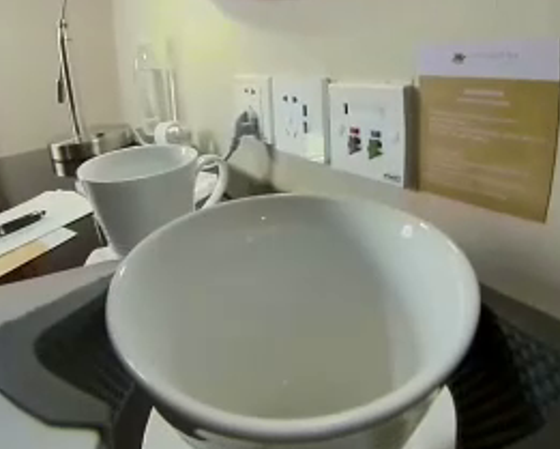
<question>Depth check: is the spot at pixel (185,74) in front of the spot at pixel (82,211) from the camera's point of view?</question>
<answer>no</answer>
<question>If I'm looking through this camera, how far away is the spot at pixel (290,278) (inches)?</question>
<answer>About 4.5 inches.</answer>
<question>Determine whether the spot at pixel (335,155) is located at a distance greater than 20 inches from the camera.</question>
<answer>no</answer>
